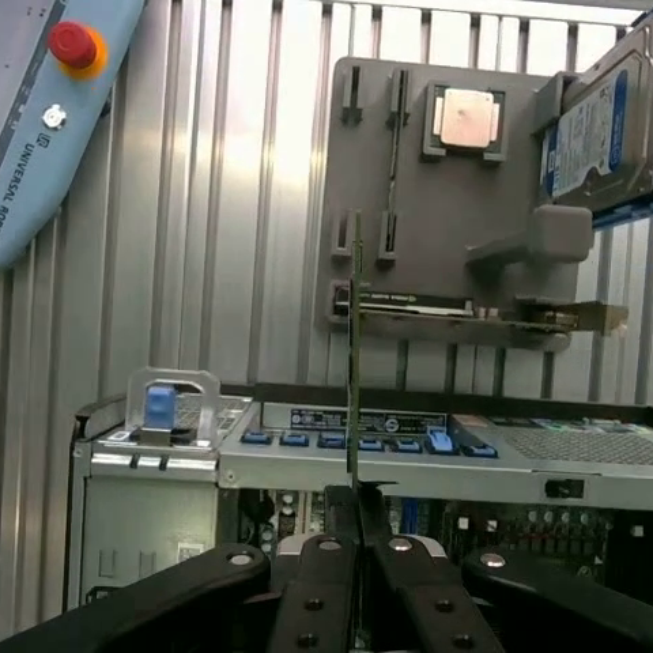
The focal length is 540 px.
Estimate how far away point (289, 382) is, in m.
0.431
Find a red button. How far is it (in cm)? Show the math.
Position in the image: (72, 44)
Opposite edges: (49, 45), (95, 45)
Apparent span = 95 − 49 = 46 px
Actual span ≈ 3.0 cm
Depth = focal length × actual span ÷ apparent span = 540 × 3.0 ÷ 46 = 35.2 cm
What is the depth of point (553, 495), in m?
0.266
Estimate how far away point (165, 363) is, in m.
0.427
